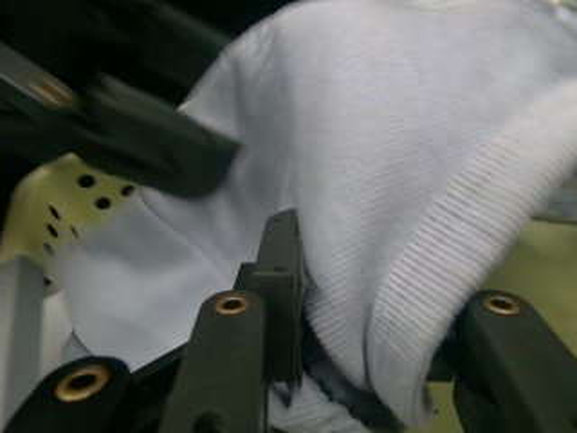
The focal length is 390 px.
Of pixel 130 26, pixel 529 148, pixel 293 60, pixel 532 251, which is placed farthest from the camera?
pixel 532 251

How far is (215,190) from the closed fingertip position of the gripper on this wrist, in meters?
0.048

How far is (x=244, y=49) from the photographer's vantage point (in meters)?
0.101

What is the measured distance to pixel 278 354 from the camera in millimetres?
76

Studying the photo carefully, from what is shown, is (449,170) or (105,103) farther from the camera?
(105,103)

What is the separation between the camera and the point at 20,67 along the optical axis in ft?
0.396

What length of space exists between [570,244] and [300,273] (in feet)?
0.569

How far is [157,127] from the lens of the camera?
12.9cm

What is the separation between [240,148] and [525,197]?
3.07 inches

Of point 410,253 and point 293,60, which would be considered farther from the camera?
point 293,60

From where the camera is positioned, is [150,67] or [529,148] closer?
[529,148]

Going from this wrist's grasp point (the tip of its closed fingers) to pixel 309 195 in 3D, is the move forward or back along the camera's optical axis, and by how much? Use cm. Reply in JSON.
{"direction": "back", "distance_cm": 2.8}

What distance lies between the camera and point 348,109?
0.080 m

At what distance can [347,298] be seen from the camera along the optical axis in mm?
77

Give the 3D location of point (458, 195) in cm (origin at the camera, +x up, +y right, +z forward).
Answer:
(0.4, 3.1, 6.9)

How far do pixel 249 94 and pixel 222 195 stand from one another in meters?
0.040

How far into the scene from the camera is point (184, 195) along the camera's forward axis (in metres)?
0.139

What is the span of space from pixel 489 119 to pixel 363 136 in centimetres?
2.4

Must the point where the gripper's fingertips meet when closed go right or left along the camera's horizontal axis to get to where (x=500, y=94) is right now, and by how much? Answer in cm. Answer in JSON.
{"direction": "right", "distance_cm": 2.6}

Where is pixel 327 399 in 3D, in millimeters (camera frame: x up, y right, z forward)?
(-41, 9, 86)

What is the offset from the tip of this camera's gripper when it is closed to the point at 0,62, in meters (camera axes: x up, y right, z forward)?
(0.051, -0.098, 0.006)

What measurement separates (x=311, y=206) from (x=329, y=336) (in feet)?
0.088

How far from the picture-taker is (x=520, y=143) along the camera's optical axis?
2.64 inches

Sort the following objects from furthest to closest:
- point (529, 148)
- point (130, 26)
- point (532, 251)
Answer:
point (532, 251), point (130, 26), point (529, 148)

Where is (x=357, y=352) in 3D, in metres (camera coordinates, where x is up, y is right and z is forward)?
(-0.027, 0.014, 0.078)

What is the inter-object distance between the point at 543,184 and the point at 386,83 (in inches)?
1.37

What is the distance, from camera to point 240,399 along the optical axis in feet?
0.162
